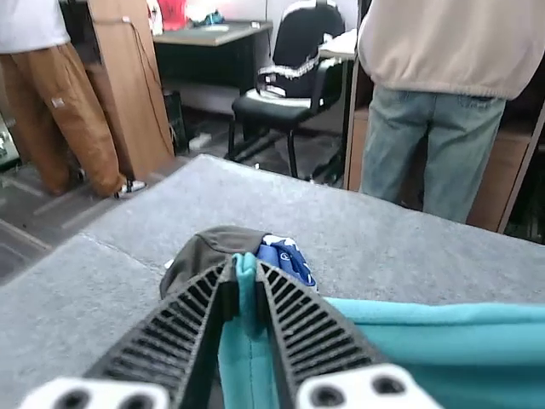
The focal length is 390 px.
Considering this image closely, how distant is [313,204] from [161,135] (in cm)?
184.4

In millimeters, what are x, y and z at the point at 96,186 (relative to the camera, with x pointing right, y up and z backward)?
(-878, 79, -2048)

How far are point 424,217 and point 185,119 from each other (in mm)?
2473

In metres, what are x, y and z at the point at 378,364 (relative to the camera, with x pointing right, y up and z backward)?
(0.024, -0.034, -0.081)

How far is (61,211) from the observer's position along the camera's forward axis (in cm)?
201.9

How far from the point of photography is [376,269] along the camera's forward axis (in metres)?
0.52

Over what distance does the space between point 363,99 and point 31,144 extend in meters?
1.68

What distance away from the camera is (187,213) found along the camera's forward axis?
25.15 inches

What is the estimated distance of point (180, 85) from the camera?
272.4 centimetres

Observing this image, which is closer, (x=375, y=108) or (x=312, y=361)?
(x=312, y=361)

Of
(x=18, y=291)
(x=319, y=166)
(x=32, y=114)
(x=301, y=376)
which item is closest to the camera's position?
(x=301, y=376)

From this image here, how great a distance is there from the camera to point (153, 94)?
2183mm

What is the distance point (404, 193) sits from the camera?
128.3 cm

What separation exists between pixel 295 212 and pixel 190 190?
20.0 centimetres

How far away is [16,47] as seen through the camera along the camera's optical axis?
161.5 centimetres

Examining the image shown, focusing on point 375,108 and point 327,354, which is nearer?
point 327,354

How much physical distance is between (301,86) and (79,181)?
1393 millimetres

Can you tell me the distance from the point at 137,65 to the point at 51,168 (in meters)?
0.72

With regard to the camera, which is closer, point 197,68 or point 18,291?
point 18,291

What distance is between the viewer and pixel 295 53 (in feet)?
7.44

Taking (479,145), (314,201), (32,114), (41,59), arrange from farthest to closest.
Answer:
(32,114), (41,59), (479,145), (314,201)

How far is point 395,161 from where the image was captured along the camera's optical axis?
114.2 cm

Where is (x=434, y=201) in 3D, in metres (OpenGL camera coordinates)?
(0.495, -0.001, -1.128)
